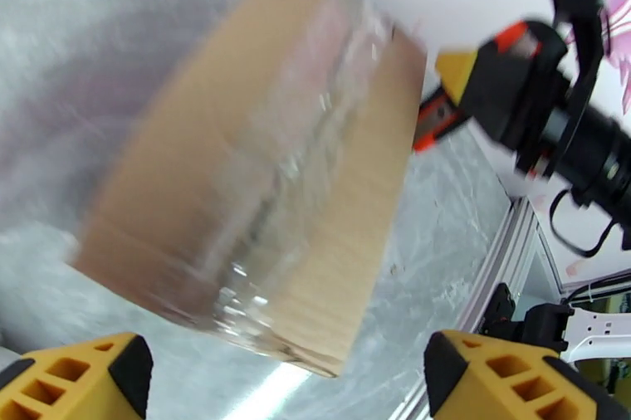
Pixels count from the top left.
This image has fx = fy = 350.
The box located at (x=255, y=175) sits 8.5 centimeters from the gripper's fingertips.
Measured from the fingertips in the gripper frame, the small orange cutter located at (x=434, y=119) lies 9.9 centimeters to the right, 1.9 centimeters up and 16.2 centimeters forward.
